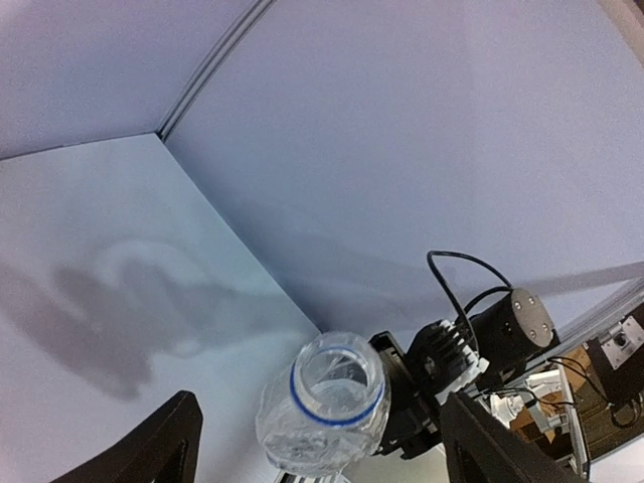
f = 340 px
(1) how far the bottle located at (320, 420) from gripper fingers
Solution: approx. 0.002 metres
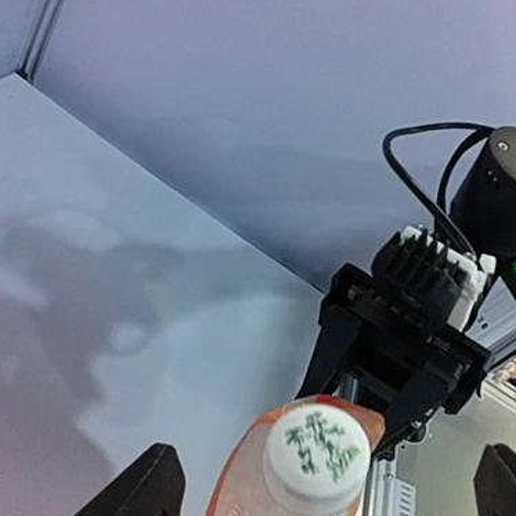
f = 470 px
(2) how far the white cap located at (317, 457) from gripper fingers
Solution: approx. 0.023 metres
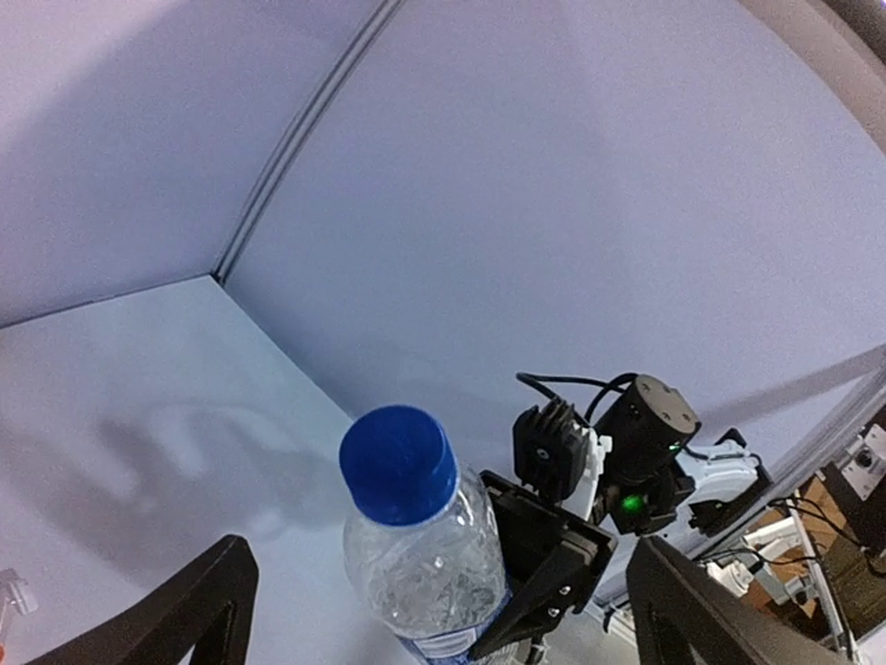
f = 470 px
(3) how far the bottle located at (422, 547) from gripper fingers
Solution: approx. 0.042 metres
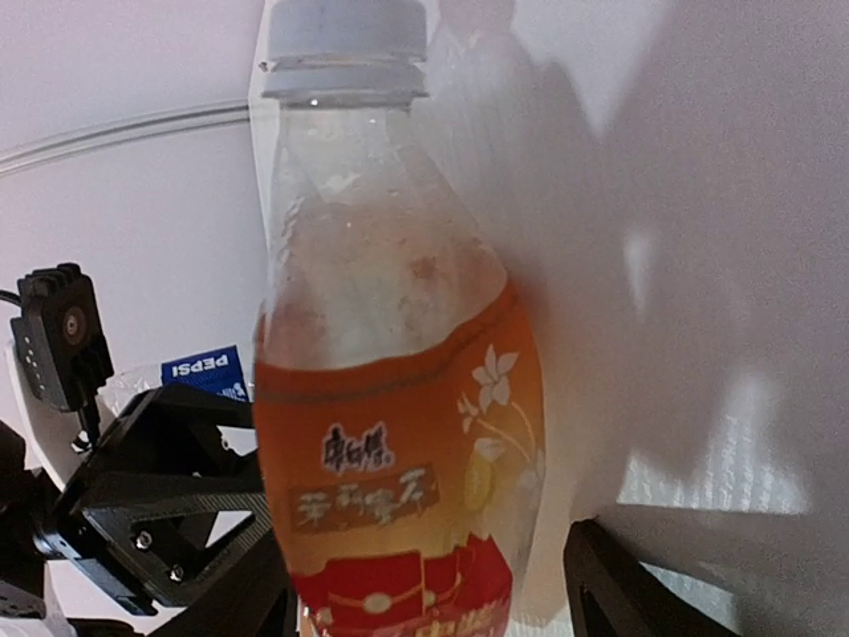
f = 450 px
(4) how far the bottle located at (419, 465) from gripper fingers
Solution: approx. 0.038 metres
